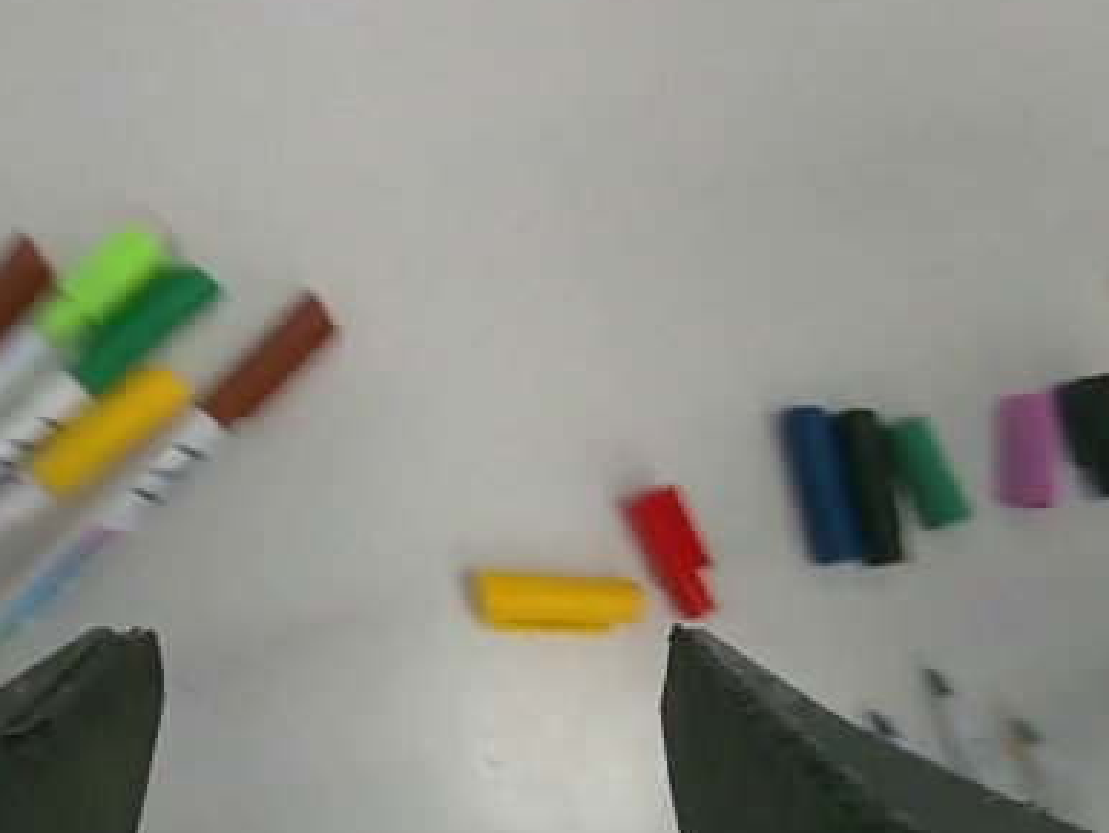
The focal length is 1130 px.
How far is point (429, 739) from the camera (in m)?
0.277
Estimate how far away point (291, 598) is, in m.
0.278
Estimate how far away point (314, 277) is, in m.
0.290
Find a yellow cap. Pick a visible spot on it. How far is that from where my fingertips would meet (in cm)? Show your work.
Where the fingertips would meet: at (404, 656), depth ≈ 14.9 cm
Yellow cap: at (150, 394), depth ≈ 27.2 cm
Forward = object depth - fingertip depth = 27.2 - 14.9 = 12.3 cm
Right of the fingertips ≈ -6.1 cm
Down from the fingertips ≈ -4.8 cm
Total distance = sqrt(forward^2 + right^2 + down^2) = sqrt(12.3^2 + (-6.1)^2 + (-4.8)^2) = 14.5 cm
